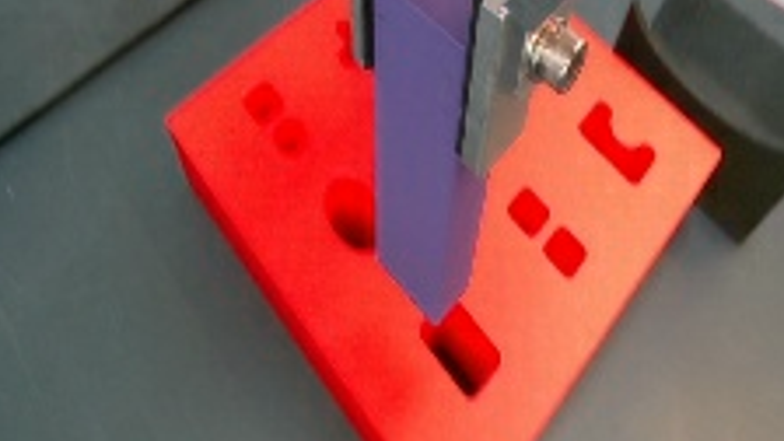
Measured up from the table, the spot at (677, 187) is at forty-nine millimetres.
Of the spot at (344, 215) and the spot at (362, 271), the spot at (344, 215) is lower.
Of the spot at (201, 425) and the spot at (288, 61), the spot at (288, 61) is higher.
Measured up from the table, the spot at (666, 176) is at forty-eight millimetres.
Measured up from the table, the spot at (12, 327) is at zero millimetres.
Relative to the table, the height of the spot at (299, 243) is forty-nine millimetres.
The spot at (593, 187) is forty-nine millimetres above the table.
